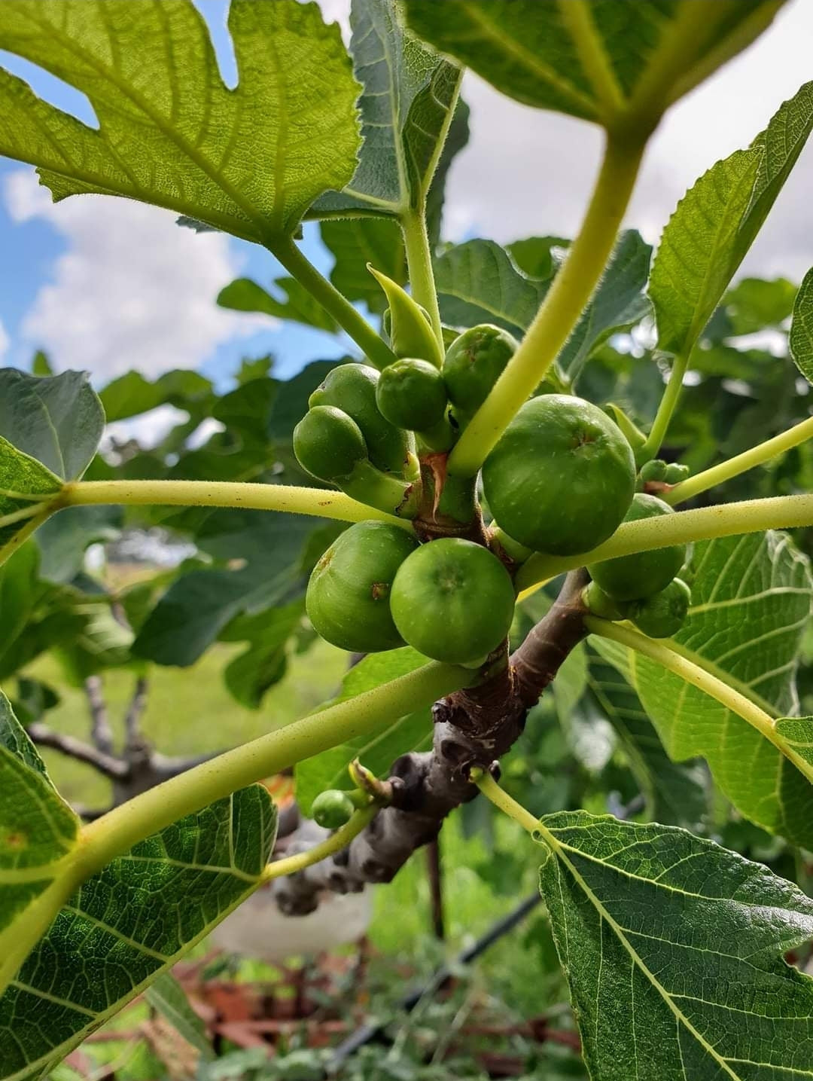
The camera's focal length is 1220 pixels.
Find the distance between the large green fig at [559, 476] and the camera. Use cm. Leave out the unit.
29.8
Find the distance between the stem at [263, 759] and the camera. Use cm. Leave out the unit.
30.4
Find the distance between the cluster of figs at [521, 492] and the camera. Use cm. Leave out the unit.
30.1
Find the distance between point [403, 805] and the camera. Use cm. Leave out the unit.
42.2
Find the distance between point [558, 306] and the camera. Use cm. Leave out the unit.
27.2
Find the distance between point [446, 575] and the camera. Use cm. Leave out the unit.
30.0
